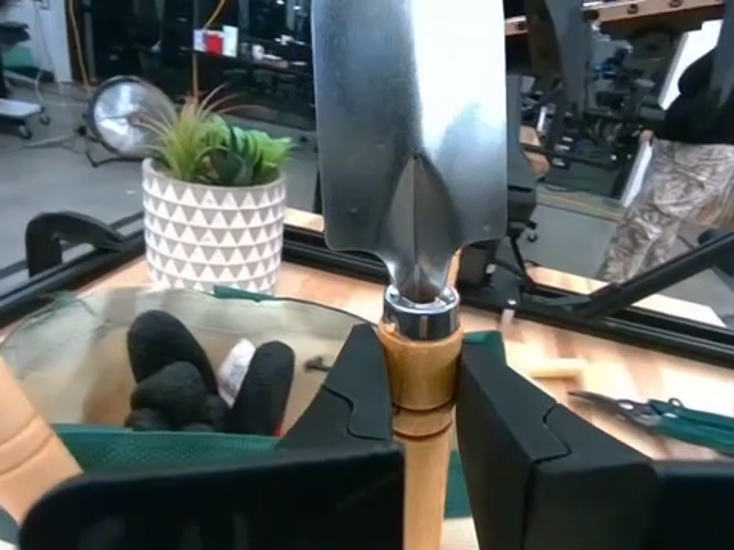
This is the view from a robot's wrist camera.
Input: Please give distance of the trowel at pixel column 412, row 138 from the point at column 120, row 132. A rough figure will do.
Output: About 152 in
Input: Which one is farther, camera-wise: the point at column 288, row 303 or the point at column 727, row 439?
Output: The point at column 727, row 439
